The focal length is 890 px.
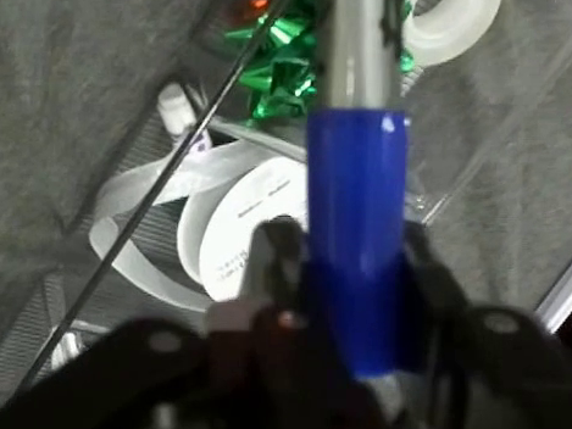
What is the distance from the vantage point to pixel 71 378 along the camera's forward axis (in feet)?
0.360

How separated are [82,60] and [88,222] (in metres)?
0.082

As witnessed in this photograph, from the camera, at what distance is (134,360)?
0.375 ft

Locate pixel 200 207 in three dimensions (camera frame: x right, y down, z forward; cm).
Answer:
(-3.7, -0.3, 38.2)

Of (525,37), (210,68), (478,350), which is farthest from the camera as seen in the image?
(525,37)

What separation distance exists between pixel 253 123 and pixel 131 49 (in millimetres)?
57

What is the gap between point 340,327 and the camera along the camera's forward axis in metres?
0.154

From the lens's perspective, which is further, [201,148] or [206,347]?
[201,148]

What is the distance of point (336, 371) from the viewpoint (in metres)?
0.111

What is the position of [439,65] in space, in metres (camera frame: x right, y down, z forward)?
(0.067, -0.067, 0.405)

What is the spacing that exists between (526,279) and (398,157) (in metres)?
0.398

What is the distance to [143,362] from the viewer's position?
0.374 feet

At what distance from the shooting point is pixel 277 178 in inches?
15.18

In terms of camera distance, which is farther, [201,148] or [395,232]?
[201,148]

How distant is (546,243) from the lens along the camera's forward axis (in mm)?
515

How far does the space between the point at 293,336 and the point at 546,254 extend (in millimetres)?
422

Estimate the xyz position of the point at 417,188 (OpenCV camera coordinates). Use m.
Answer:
(0.064, -0.013, 0.450)

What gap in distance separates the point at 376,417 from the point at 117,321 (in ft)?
1.133

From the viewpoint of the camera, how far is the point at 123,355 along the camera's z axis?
0.115 meters

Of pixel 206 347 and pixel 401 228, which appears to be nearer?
pixel 206 347

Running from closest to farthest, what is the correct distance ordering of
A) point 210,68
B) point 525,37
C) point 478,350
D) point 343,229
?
1. point 478,350
2. point 343,229
3. point 210,68
4. point 525,37

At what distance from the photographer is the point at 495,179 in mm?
468

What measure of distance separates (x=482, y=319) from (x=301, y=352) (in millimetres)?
30
